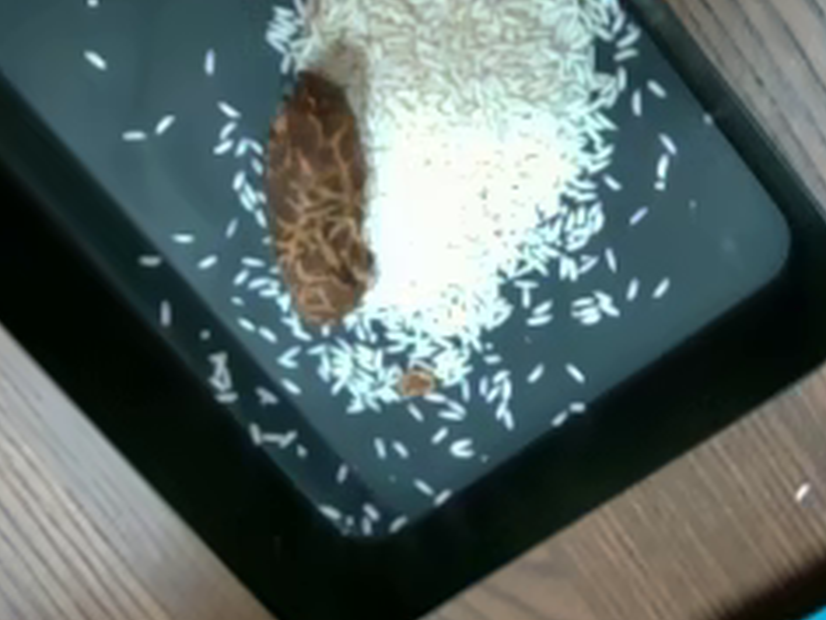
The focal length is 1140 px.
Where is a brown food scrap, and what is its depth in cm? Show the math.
Location: (313, 155)
Opposite edges: (308, 71), (327, 323)
Size in the image = √((327 − 308)² + (323 − 71)²) = 253 px
Physical size ≈ 6.7 cm
Depth = focal length × physical size ÷ size in the image = 1140 × 6.7 ÷ 253 = 30.2 cm
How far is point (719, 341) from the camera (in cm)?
31.6
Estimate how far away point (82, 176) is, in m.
0.322
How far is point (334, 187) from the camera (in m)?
0.293
